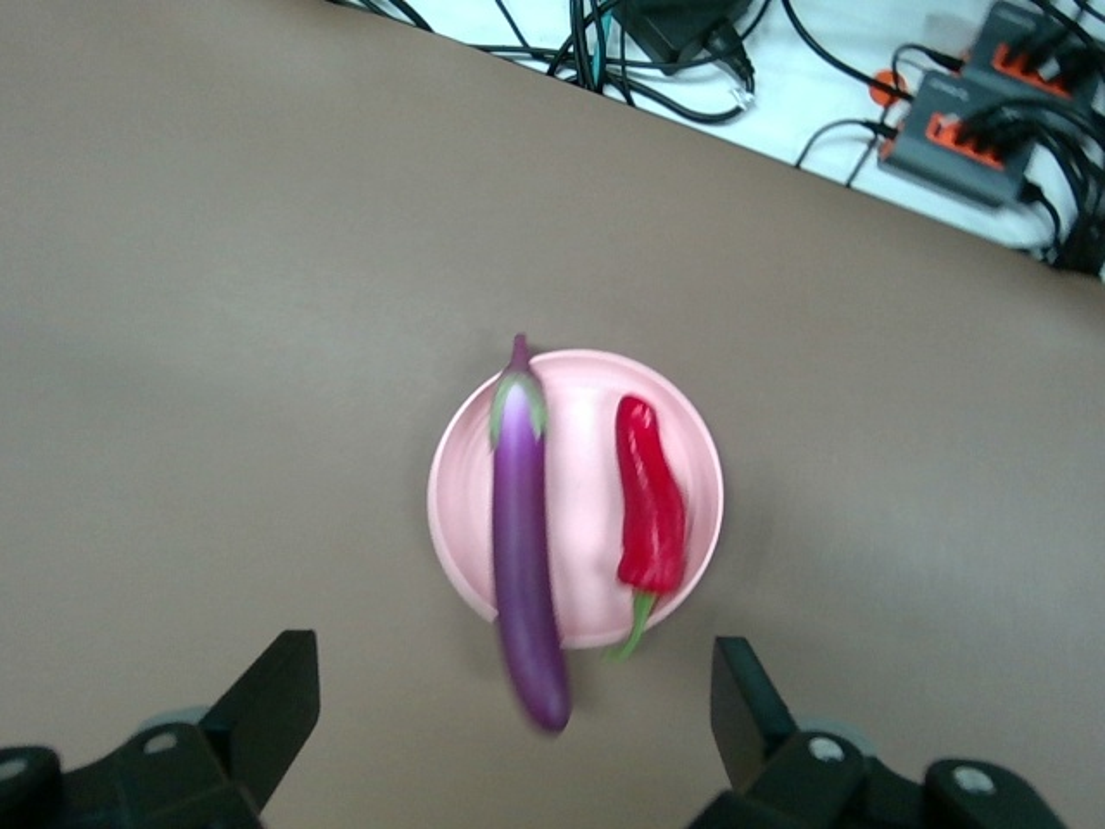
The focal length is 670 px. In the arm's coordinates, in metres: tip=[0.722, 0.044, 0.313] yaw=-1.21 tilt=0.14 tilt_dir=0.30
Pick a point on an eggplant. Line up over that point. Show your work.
Eggplant: at (525, 555)
Going straight down, the gripper lands at: (540, 543)
Gap right in the picture ≈ -0.010 m
Gap up in the picture ≈ -0.006 m
Picture right, in the arm's axes = (cos(yaw), sin(yaw)) = (cos(-1.21), sin(-1.21)) = (0.353, -0.936)
Picture up, in the arm's axes = (-sin(yaw), cos(yaw)) = (0.936, 0.353)
Move = gap right × picture right + gap up × picture up = -0.010 × (0.353, -0.936) + (-0.006) × (0.936, 0.353) = (-0.009, 0.007) m
Target = tip + move = (0.722, 0.044) + (-0.009, 0.007) = (0.713, 0.051) m
Length of the move = √((-0.009)² + 0.007²) = 0.011 m
Lined up already (within 0.02 m)? 0.011 < 0.02, so yes
